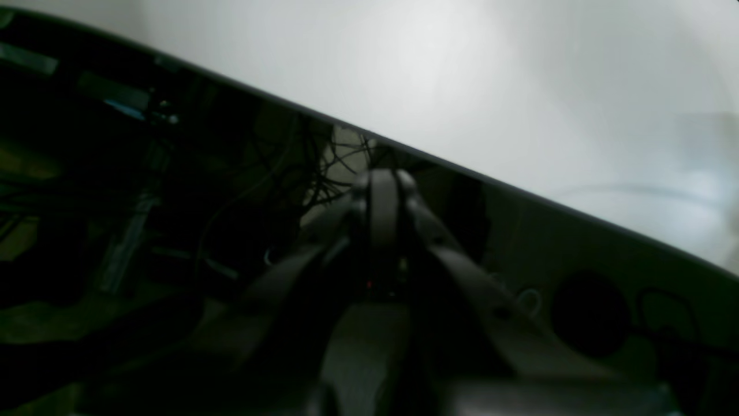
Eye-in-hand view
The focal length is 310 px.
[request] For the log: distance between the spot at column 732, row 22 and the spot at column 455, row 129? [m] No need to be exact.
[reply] 0.19 meters
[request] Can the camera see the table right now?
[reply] Yep
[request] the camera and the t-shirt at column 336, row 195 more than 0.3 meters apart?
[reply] Not in view
